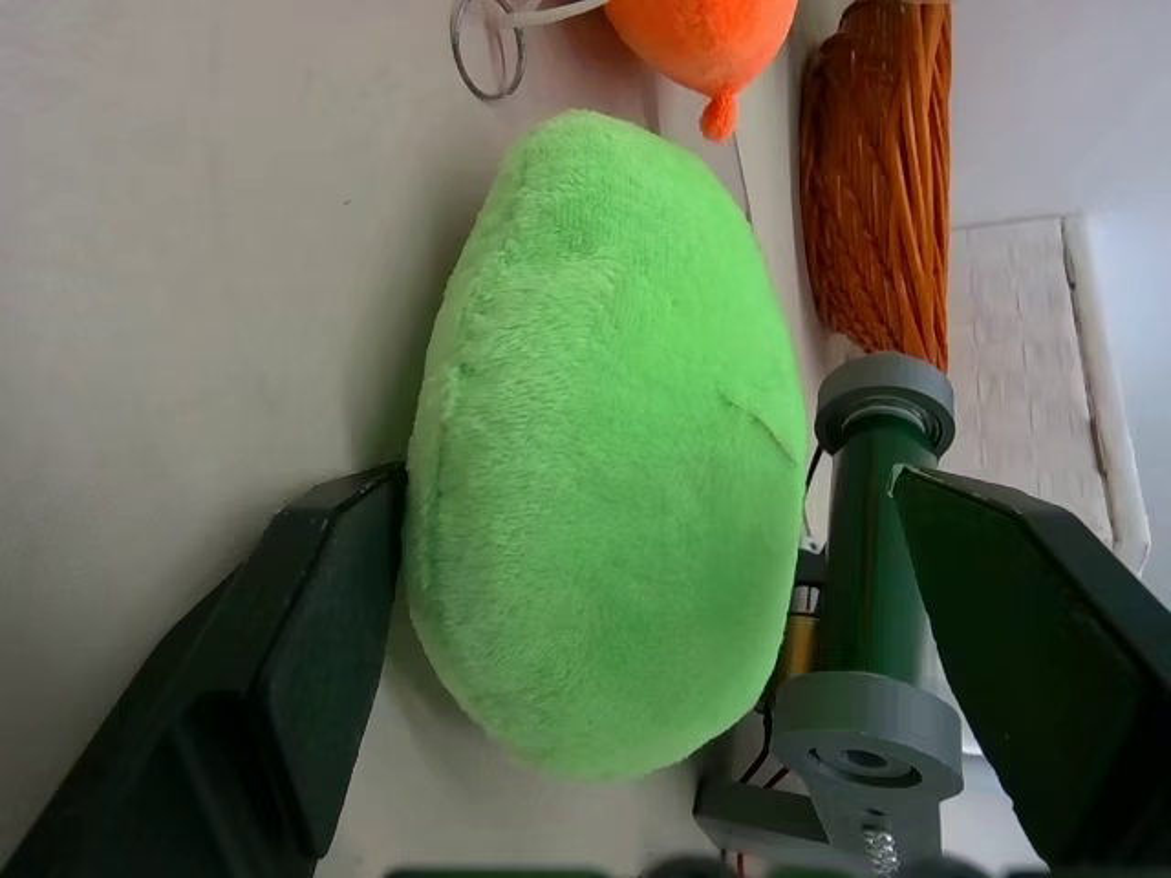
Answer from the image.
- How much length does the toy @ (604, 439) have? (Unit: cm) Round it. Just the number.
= 10
